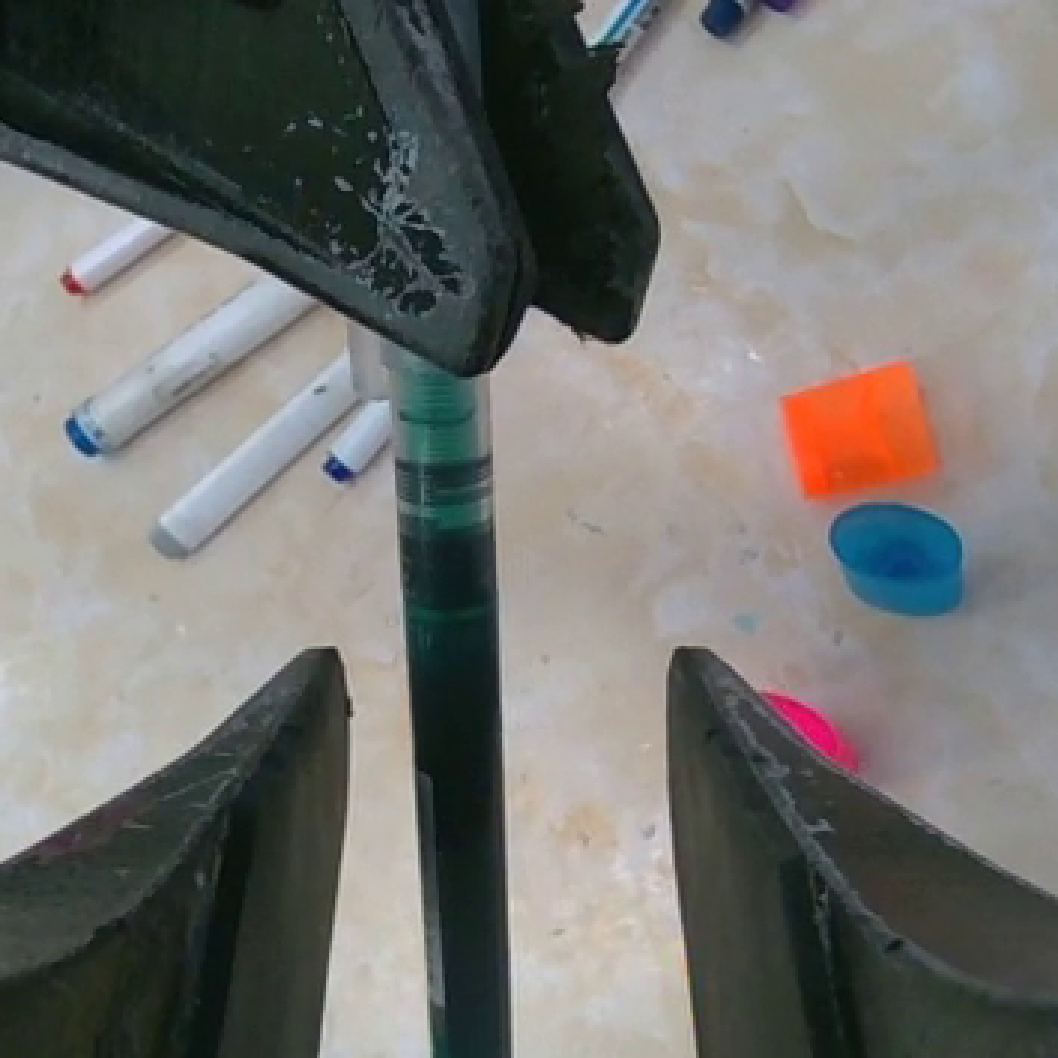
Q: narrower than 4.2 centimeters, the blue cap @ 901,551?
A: Yes.
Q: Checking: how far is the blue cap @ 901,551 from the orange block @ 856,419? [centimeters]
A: Close to 4.0 centimeters.
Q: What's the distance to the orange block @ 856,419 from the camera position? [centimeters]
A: It's roughly 29.1 centimeters from the lens.
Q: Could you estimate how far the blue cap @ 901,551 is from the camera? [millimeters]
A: Roughly 263 millimeters from the viewpoint.
